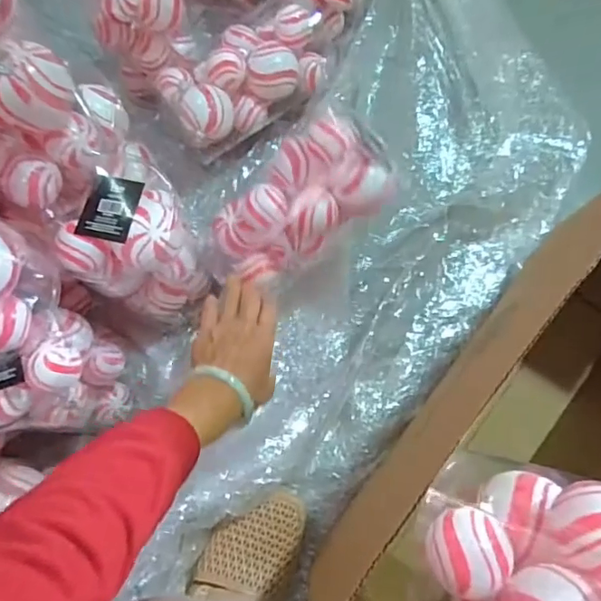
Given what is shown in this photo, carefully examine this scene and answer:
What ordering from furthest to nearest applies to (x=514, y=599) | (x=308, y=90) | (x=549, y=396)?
(x=308, y=90) → (x=549, y=396) → (x=514, y=599)

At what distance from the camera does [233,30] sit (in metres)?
0.680

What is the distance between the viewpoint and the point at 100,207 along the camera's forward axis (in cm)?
48.9

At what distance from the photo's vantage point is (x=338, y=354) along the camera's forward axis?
640 millimetres

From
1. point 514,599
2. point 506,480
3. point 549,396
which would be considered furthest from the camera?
point 549,396

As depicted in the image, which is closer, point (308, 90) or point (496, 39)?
point (308, 90)

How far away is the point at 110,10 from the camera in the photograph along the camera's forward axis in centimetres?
58.8

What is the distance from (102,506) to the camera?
0.312m

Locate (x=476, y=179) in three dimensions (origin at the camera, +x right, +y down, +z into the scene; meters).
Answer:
(0.242, -0.166, 0.724)

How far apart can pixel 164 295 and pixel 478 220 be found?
1.311 feet

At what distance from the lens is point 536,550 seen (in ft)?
1.035

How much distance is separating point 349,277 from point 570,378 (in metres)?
0.291

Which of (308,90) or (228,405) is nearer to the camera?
(228,405)

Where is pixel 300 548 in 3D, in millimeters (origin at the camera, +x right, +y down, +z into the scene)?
(1, 283, 599)

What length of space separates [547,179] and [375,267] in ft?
0.850

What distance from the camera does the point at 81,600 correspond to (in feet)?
0.853

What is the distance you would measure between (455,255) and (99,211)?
1.413 feet

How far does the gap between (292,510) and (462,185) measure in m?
0.474

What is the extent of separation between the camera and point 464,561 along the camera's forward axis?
0.967 feet

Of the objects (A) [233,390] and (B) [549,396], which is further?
(B) [549,396]

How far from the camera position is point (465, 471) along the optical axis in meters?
0.351

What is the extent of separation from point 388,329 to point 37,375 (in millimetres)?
390

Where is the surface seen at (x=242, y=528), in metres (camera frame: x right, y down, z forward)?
(-0.064, 0.249, 0.576)
